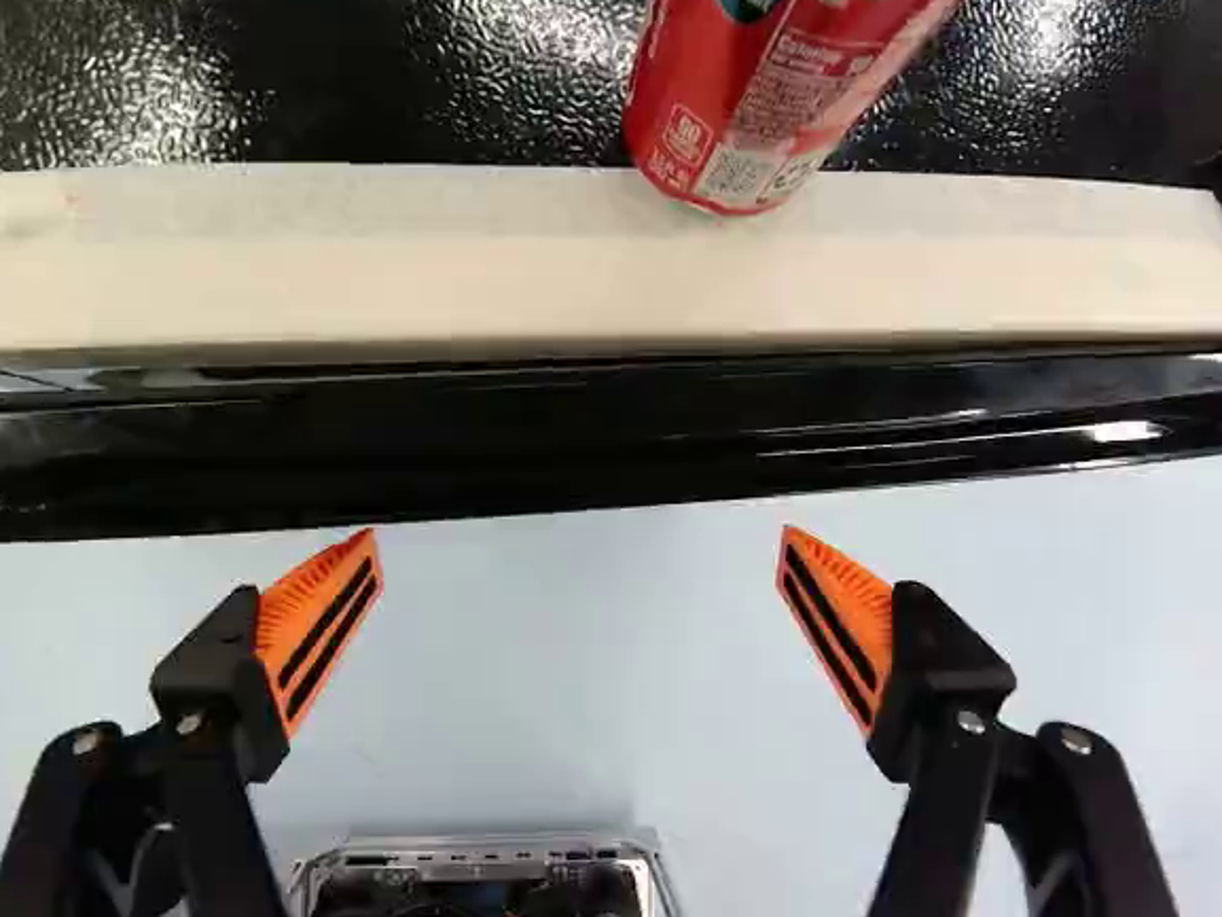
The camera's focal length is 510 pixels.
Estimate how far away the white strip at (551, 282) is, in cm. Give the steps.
True size ~ 5.2 cm
Edge pixels: (550, 171), (553, 353)
Apparent size = sqrt((553 - 550)**2 + (353 - 171)**2) = 182 px
Depth = focal length * true size / apparent size = 510 * 5.2 / 182 = 14.6 cm
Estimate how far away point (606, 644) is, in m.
0.902
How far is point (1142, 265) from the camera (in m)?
0.157
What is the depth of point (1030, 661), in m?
0.948
